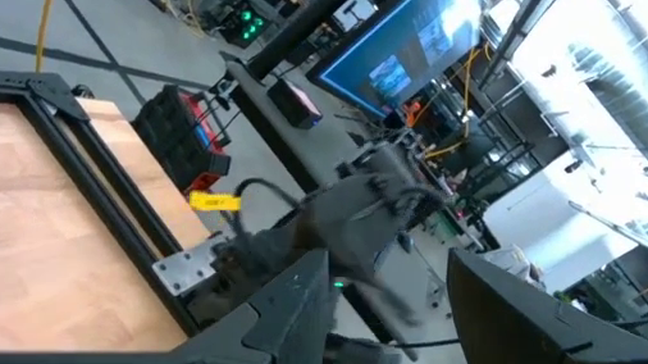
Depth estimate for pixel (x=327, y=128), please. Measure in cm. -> Maybe 119.9 centimeters.
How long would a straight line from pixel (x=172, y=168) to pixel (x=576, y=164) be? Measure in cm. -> About 446.3 centimeters, straight-line.
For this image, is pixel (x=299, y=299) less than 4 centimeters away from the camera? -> no
